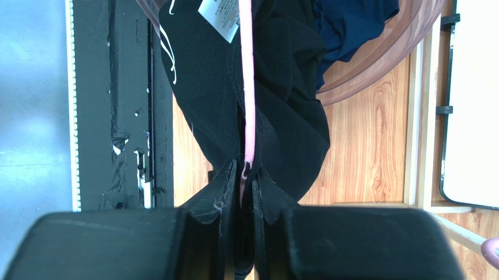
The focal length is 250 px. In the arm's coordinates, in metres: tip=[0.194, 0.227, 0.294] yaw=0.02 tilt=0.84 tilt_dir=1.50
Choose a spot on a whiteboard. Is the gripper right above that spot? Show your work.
Whiteboard: pixel (470, 165)
Where the gripper would land: (231, 141)
Offset right in the image ≈ 0.387 m
Offset up in the image ≈ -0.044 m
Image right, in the arm's axes = (cos(yaw), sin(yaw)) = (cos(0.02), sin(0.02)) = (1.000, 0.020)
Image up, in the arm's axes = (-sin(yaw), cos(yaw)) = (-0.020, 1.000)
Move = offset right × image right + offset up × image up = 0.387 × (1.000, 0.020) + (-0.044) × (-0.020, 1.000) = (0.388, -0.036) m
New position = tip + move = (0.194, 0.227) + (0.388, -0.036) = (0.582, 0.191) m
Distance to move = √(0.388² + (-0.036)²) = 0.390 m
Lined up (within 0.02 m)? 0.390 ≥ 0.02, so no
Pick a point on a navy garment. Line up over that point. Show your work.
Navy garment: pixel (351, 20)
Where the gripper would land: (231, 141)
Offset right in the image ≈ 0.175 m
Offset up in the image ≈ 0.179 m
Image right, in the arm's axes = (cos(yaw), sin(yaw)) = (cos(0.02), sin(0.02)) = (1.000, 0.020)
Image up, in the arm's axes = (-sin(yaw), cos(yaw)) = (-0.020, 1.000)
Move = offset right × image right + offset up × image up = 0.175 × (1.000, 0.020) + 0.179 × (-0.020, 1.000) = (0.171, 0.182) m
New position = tip + move = (0.194, 0.227) + (0.171, 0.182) = (0.365, 0.409) m
Distance to move = √(0.171² + 0.182²) = 0.250 m
Already lined up (within 0.02 m)? 0.250 ≥ 0.02, so no
